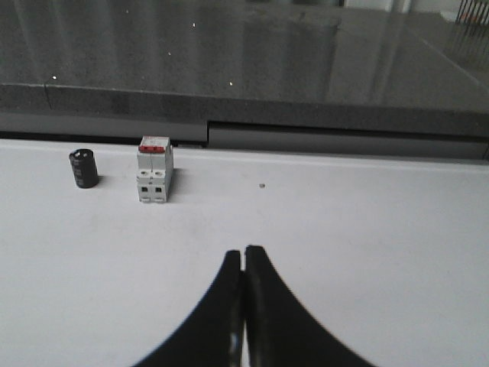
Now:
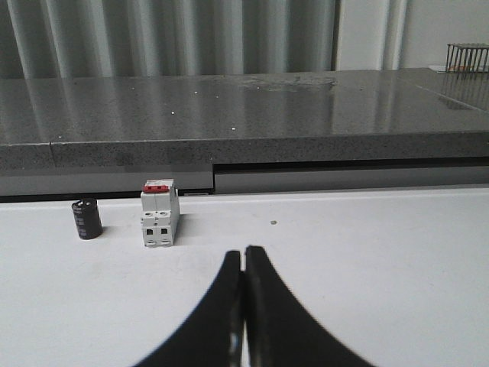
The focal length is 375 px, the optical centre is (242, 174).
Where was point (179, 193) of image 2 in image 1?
[174, 145]
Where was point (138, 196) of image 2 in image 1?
[133, 142]
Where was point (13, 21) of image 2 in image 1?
out of view
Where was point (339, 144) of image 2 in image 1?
[334, 113]
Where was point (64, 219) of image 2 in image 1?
[61, 163]
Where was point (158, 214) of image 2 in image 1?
[153, 174]
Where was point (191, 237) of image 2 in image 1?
[184, 195]
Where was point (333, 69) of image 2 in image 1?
[341, 3]
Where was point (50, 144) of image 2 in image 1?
[44, 86]
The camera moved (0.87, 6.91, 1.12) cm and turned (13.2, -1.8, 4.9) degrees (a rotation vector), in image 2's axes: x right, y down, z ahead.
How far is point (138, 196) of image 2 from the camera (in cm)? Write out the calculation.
Match in image 1: (133, 142)
Lens distortion: small
Without the rotation = (133, 142) rotated by (-13.2, 1.8, -4.9) degrees = (146, 238)
Shift in y = 238 - 196 = 42 px
Pixels from centre = 238 - 174 = 64 px
Depth = (focal length · move down - pixels from centre · move ahead) / shift = (375 · 6.91 - 64 · 1.12) / 42 = (2591.25 - 71.68) / 42 = 2519.57 / 42 = 60.0 cm
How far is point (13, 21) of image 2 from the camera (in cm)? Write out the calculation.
Match in image 1: out of view, so can't triangulate
Depth ≈ 105.7 cm
